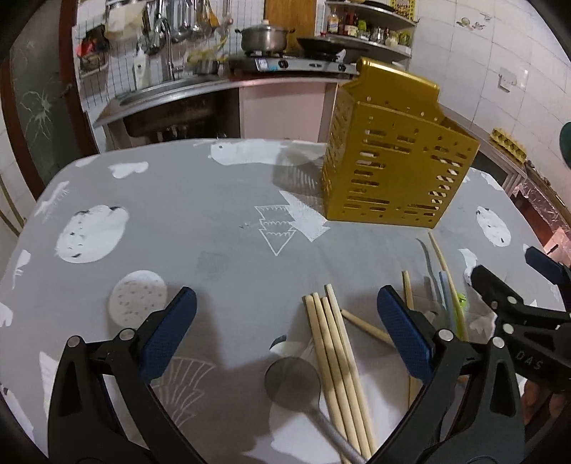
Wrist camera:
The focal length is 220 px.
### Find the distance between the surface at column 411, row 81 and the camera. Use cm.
17.6 centimeters

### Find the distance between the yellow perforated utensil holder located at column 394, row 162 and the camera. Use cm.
17.9 centimeters

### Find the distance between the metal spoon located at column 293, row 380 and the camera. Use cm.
12.5 centimeters

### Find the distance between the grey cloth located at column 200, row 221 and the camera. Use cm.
21.3 centimeters

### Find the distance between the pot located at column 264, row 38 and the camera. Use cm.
79.8 centimeters

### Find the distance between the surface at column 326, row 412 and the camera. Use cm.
10.8 centimeters

